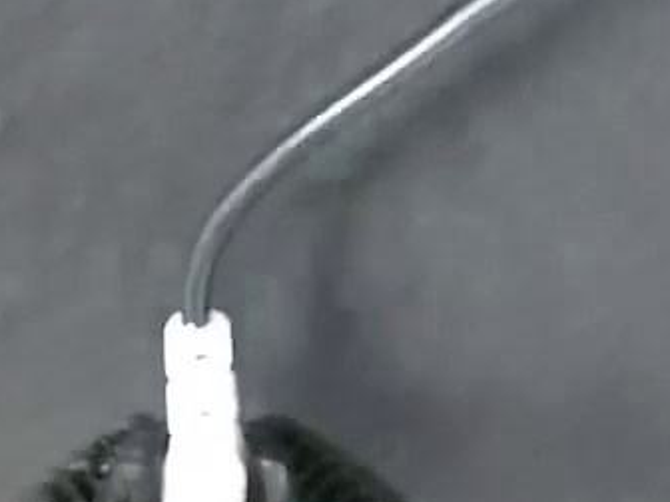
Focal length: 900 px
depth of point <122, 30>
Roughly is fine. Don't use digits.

twelve centimetres

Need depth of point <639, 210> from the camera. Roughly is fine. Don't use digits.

thirteen centimetres

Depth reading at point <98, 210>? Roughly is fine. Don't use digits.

thirteen centimetres

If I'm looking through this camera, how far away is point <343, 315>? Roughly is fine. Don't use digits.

thirteen centimetres

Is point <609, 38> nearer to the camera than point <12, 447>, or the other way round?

point <609, 38>

